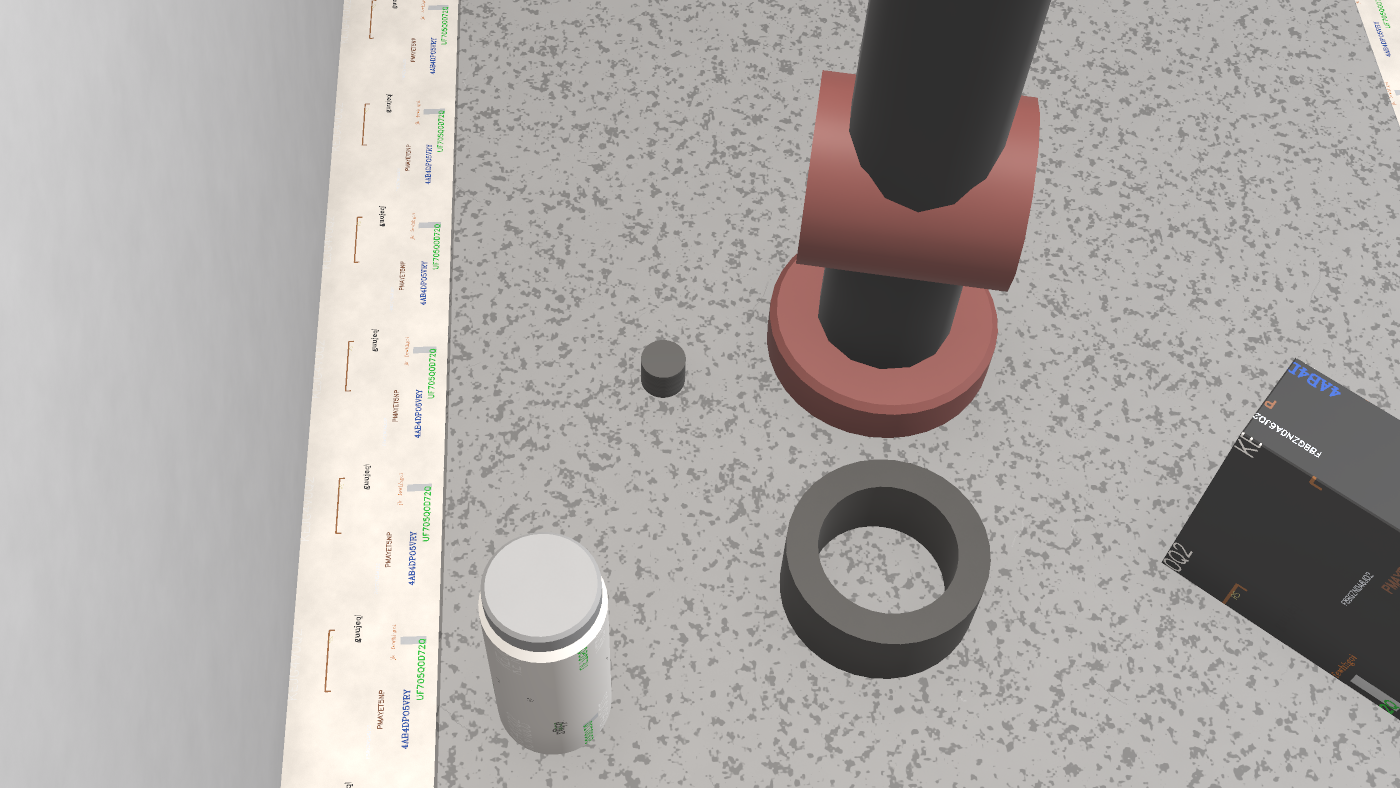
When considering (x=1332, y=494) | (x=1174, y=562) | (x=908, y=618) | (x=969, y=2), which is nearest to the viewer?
(x=969, y=2)

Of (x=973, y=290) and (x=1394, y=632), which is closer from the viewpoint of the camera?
(x=1394, y=632)

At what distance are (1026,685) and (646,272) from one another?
13.60 inches

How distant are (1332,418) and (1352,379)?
0.21 m

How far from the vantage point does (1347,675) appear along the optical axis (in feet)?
2.96

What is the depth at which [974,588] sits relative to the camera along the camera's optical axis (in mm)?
882

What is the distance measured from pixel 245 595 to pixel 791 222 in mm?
856

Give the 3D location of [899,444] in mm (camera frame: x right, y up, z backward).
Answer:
(118, -30, -983)

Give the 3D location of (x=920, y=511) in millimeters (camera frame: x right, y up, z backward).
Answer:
(123, -65, -923)

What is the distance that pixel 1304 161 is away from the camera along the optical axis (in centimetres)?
110.7

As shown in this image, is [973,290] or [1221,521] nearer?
[1221,521]

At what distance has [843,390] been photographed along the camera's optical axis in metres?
0.96

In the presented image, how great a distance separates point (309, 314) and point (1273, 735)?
1.46 metres

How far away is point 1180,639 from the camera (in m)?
0.92

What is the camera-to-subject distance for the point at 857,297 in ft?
3.02

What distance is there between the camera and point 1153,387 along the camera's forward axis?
100.9 centimetres

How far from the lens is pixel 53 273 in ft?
3.67
